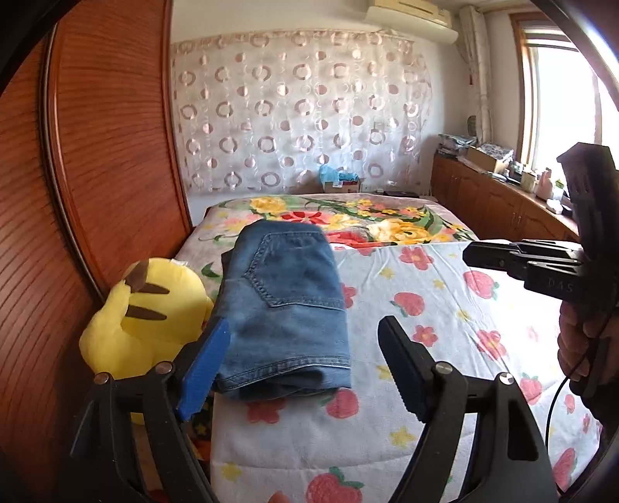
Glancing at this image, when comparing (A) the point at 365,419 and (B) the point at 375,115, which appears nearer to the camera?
(A) the point at 365,419

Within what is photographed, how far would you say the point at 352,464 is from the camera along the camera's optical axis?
5.75 inches

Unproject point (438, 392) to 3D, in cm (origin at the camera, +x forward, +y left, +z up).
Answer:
(6.6, -4.8, -4.7)

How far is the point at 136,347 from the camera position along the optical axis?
31.0 centimetres

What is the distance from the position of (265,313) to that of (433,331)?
20.6cm

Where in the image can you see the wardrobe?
(96,174)

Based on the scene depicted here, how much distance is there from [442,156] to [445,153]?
0.04 m

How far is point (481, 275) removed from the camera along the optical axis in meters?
0.34

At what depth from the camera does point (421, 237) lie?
972 millimetres

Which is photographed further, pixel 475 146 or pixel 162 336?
pixel 475 146

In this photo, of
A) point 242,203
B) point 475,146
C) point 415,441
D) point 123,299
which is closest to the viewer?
point 415,441

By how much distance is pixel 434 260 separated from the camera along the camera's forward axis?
379 millimetres

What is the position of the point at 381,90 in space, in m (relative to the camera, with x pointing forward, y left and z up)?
(1.492, -0.630, 1.362)

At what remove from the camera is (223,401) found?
19.8cm

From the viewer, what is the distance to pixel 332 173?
5.819 ft

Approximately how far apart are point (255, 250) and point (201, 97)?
6.004 feet

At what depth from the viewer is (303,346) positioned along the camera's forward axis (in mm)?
207

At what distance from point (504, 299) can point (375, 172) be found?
1821mm
